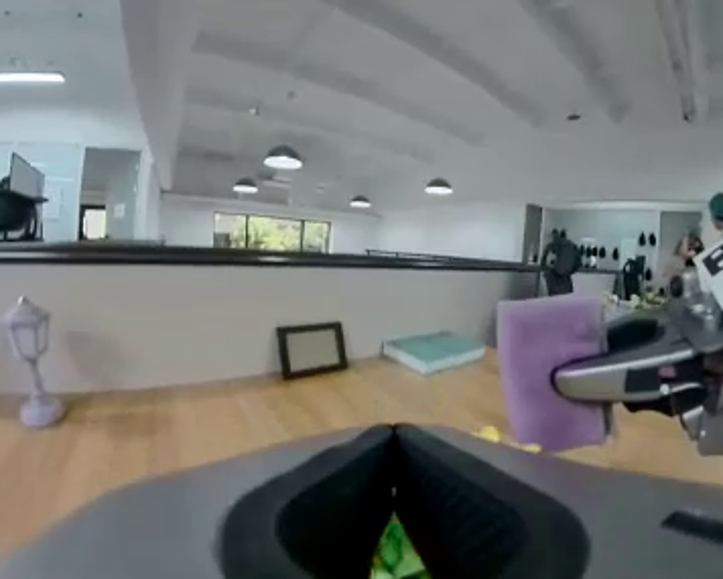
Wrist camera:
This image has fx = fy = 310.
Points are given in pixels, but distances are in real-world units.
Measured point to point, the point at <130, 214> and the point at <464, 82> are 532.3 cm apart.
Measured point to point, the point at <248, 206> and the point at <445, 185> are 402.1 cm apart.
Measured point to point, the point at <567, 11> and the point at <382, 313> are 369.2 cm apart.
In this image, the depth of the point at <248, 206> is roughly 601.9 cm.
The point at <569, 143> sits 433.9 cm from the camera.
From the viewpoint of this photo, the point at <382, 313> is 81.1 cm away.
